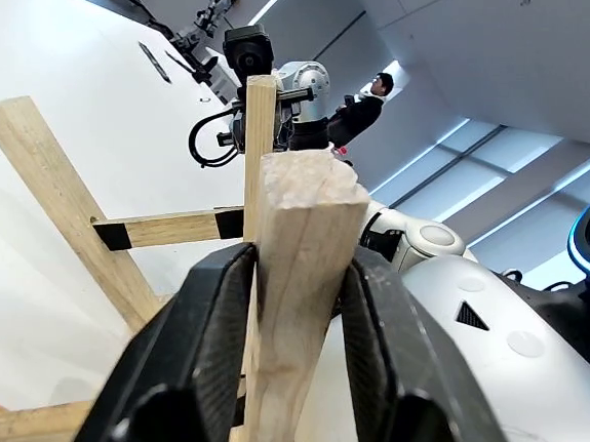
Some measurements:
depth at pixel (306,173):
8.6 cm
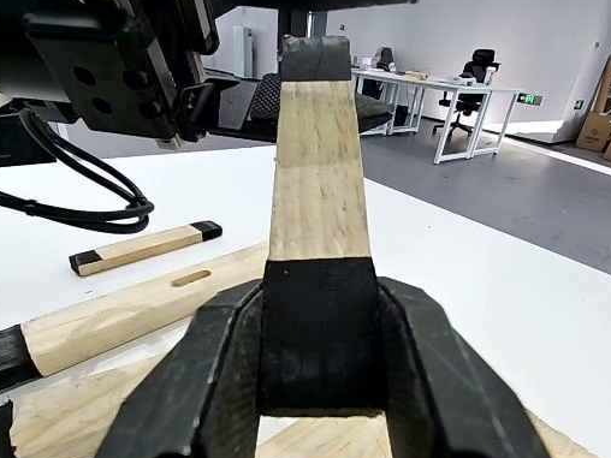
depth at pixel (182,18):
15.0 cm
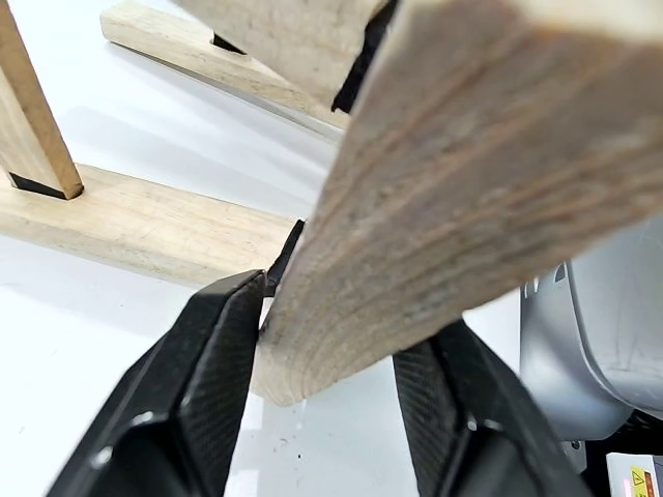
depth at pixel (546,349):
18.6 cm
